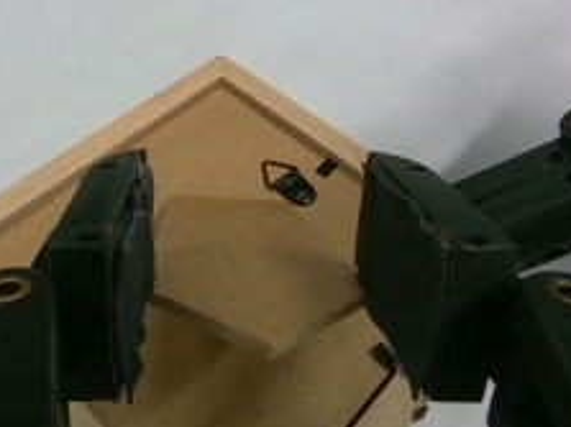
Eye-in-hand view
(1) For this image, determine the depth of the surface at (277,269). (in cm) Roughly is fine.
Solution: 10cm.
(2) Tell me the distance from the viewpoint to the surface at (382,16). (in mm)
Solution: 277mm.
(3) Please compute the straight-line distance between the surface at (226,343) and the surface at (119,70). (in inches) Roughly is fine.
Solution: 6in.
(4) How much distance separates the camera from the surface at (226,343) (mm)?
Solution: 141mm.
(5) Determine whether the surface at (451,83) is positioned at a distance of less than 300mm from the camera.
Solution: Yes.
